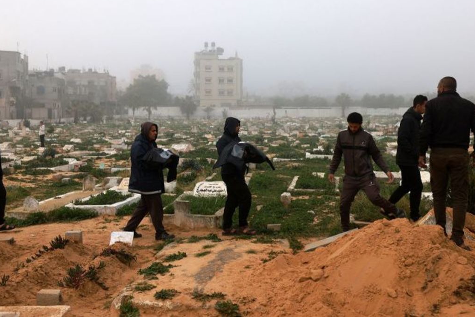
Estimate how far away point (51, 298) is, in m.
4.016
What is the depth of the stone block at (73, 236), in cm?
574.2
